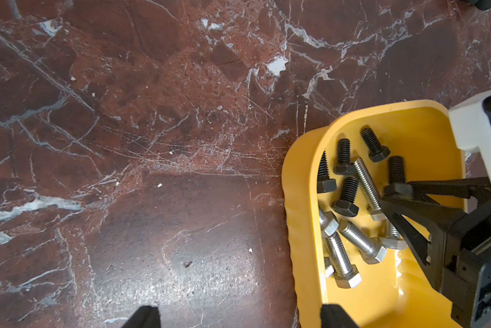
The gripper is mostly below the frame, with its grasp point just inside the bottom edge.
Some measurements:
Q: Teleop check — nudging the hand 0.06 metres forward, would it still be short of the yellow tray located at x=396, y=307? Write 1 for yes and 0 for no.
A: 1
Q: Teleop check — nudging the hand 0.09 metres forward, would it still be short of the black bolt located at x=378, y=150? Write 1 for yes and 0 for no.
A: 1
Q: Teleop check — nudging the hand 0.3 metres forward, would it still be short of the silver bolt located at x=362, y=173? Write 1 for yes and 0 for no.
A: 0
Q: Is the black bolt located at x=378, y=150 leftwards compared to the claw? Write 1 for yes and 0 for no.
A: 0
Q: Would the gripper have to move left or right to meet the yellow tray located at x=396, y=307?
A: right
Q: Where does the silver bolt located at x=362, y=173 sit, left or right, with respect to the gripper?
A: right
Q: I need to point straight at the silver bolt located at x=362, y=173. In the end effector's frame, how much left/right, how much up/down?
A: right by 0.121 metres; down by 0.032 metres
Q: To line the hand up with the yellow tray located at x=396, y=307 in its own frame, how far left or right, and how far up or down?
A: right by 0.178 metres; down by 0.177 metres
